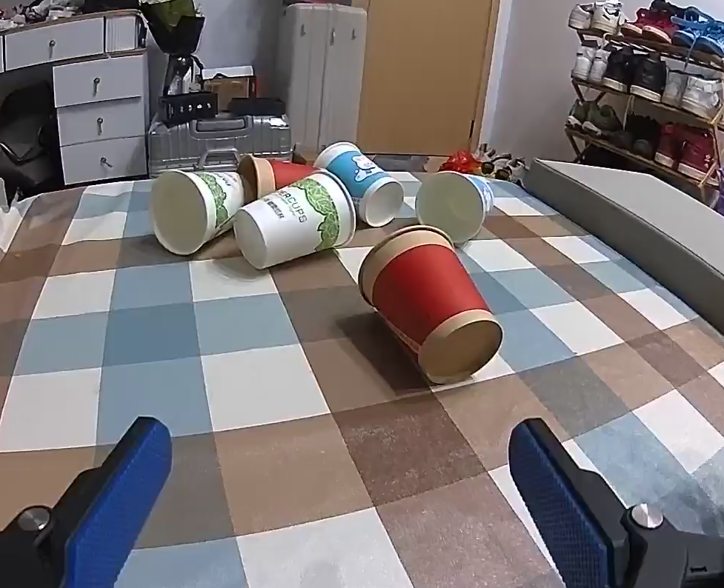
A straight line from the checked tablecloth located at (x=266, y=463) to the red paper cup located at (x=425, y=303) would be 12.4 centimetres long.
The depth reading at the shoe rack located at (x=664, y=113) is 126.0 centimetres.
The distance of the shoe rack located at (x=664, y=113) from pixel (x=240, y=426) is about 169.1 centimetres.
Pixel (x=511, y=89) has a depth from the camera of 223.1 centimetres.
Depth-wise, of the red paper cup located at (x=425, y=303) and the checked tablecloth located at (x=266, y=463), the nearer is the checked tablecloth.
